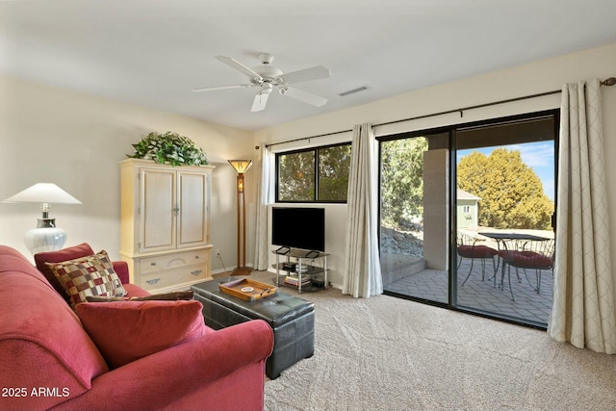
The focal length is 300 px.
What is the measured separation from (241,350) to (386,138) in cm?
335

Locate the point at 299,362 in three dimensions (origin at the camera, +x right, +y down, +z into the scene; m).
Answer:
(-0.06, 1.21, 2.30)

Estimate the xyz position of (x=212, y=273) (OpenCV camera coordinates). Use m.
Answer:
(-1.55, 1.11, 4.83)

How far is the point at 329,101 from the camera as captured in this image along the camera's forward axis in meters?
3.91

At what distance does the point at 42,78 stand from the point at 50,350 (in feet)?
11.6

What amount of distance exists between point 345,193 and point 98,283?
122 inches

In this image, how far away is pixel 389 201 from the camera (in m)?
4.01

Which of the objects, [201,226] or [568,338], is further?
[201,226]

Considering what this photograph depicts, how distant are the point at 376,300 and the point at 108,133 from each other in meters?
4.01

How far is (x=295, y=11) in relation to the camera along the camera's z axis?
206 centimetres

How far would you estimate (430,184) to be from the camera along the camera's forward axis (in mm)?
3607

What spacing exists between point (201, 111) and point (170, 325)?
3.78m

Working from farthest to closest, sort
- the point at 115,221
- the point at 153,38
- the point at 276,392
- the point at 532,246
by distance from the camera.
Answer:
1. the point at 115,221
2. the point at 532,246
3. the point at 153,38
4. the point at 276,392

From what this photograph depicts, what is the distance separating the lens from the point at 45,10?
2053 millimetres

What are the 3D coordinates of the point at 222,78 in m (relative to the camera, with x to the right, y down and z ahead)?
(-0.89, -1.33, 3.13)

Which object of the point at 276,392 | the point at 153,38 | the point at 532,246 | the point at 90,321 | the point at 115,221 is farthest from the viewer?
the point at 115,221

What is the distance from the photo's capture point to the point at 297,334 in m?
2.26

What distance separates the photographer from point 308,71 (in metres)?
2.27

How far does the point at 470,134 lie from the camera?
3299mm

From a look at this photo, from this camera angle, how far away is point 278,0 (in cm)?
196

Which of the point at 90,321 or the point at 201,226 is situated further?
the point at 201,226

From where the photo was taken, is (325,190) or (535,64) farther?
(325,190)

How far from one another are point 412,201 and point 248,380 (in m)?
3.00
